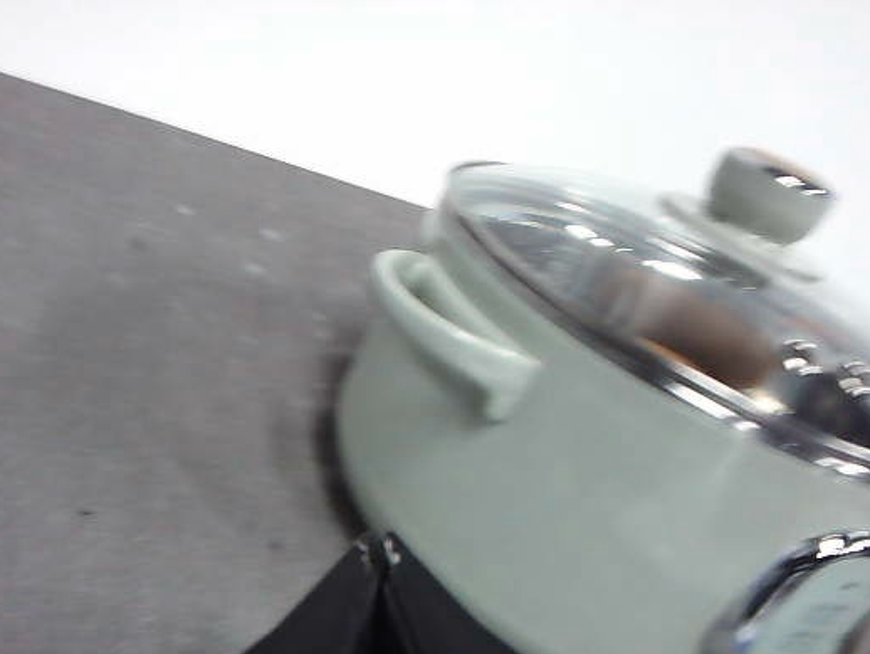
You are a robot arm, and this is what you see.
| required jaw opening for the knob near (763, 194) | 1.1 in |
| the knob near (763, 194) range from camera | 11.1 in |
